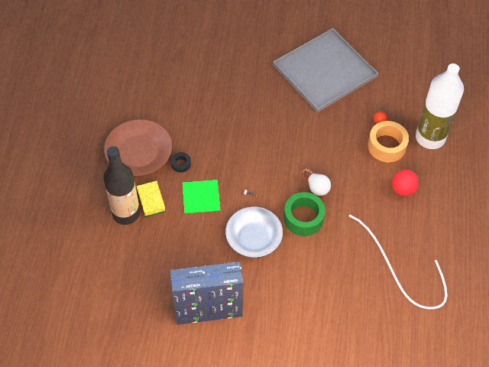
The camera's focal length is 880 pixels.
<question>How far back from the lens is the bottle at [121, 189]? I need it in m. Answer in JSON.</question>
<answer>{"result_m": 2.21}</answer>
<question>quick q: the tray at [325, 69] farther from cam than pixel [76, 318]? Answer in JSON.</question>
<answer>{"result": true}</answer>
<question>What's the distance to the box at [207, 293] from the camera position? I need it in m. Answer in JSON.</question>
<answer>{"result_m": 2.08}</answer>
<question>I need to know if the bulb at [317, 182] is closer than 4.3 m to the camera. Answer in JSON.</question>
<answer>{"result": true}</answer>
<question>What's the camera's distance to pixel [353, 63]? I need it in m. Answer in JSON.</question>
<answer>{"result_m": 2.67}</answer>
